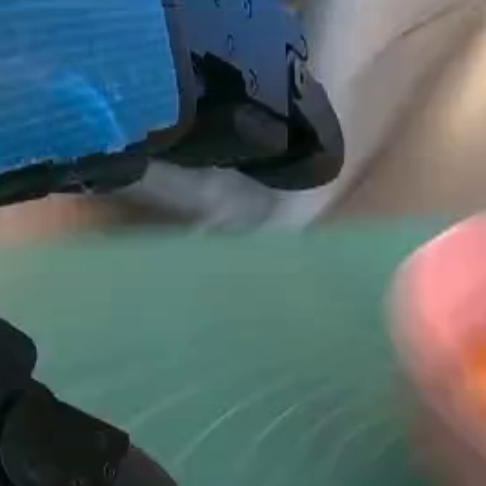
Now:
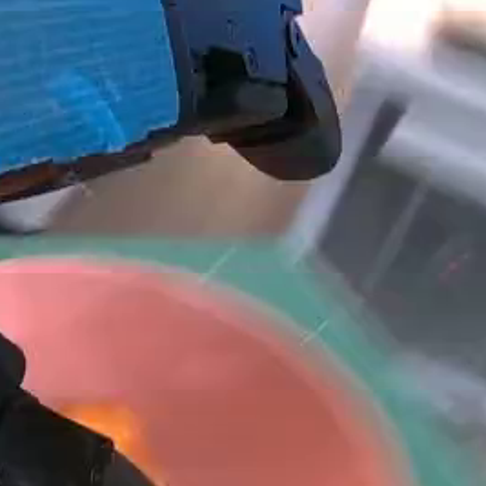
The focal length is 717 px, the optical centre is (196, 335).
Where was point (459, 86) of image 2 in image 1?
out of view
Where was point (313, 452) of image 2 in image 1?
out of view
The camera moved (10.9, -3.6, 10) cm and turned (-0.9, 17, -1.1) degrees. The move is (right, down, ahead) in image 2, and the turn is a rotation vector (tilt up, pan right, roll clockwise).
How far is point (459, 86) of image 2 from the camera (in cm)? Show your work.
In image 1: out of view, so can't triangulate
Depth by eye: about 92.2 cm
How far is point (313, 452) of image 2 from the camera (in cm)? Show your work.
In image 1: out of view, so can't triangulate
Depth by eye: about 30.2 cm
